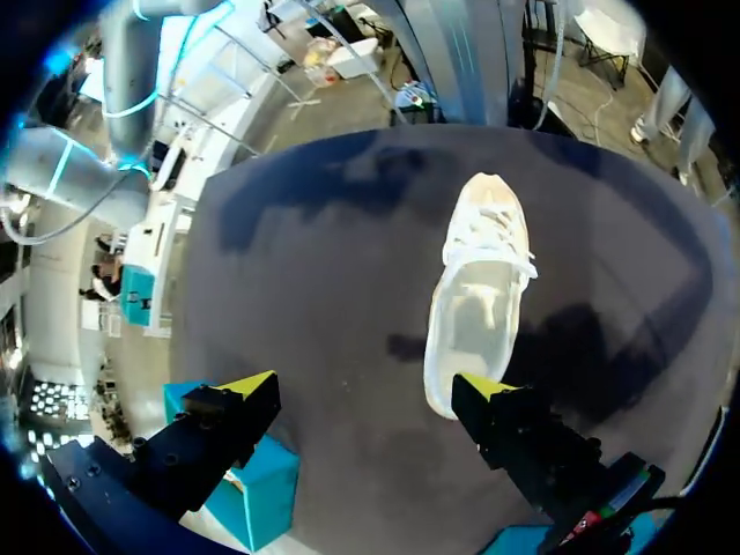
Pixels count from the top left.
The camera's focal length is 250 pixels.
depth of pixel (304,98)
I need it in mm. Roughly is fine.
1733 millimetres
From this vantage point, how far off is pixel (354,237) in mm? Roughly is fine.
385 millimetres
what is distance of pixel (460,467) to the camera
I need it in mm. Roughly is fine.
257 millimetres
Give me the range from the camera to pixel (467,95). I need it in mm. Roughly is fine.
487 millimetres
What distance is pixel (289,124) from the camera at in mm? Roughly is fine.
1722 millimetres
From the camera's point of view, is pixel (443,406) more than 110 millimetres away? Yes or no?
yes
